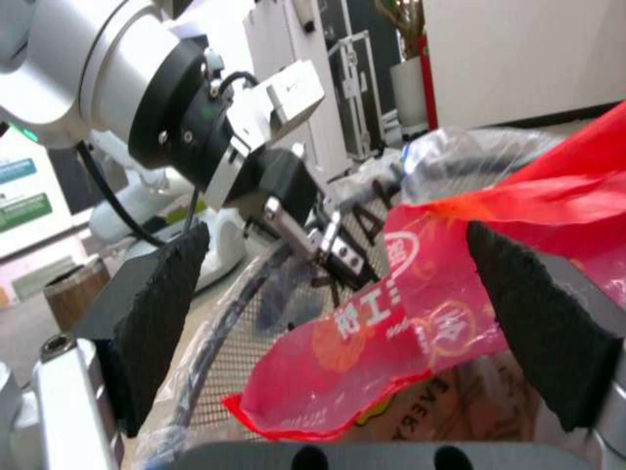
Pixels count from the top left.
Of the spot at (53, 64) and the spot at (108, 339), which has the smaller depth? Tell me briefly.
The spot at (108, 339), I think.
Of the spot at (519, 146) and the spot at (417, 108), which has the smaller depth? Tell me briefly.
The spot at (519, 146), I think.
Of the spot at (366, 235) and the spot at (589, 100), which has the smaller depth? Tell me briefly.
The spot at (366, 235), I think.
Measure how far the spot at (417, 108) and the spot at (589, 100) are from each other. I need it in centimeters. Tell me briefly.
Best guess: 94.5 centimetres.
The spot at (366, 235) from the spot at (108, 339), distance? I need it in centimeters. Tell me briefly.
Roughly 17.9 centimetres.
Tell me how far into the scene the spot at (301, 315) sits, measured from the camera. I need it in centimeters. Tell me briefly.
Roughly 22.9 centimetres.
Distance, the spot at (53, 64) to the spot at (301, 315)? I need it in centimeters. Tell me briefly.
Estimated: 18.5 centimetres.
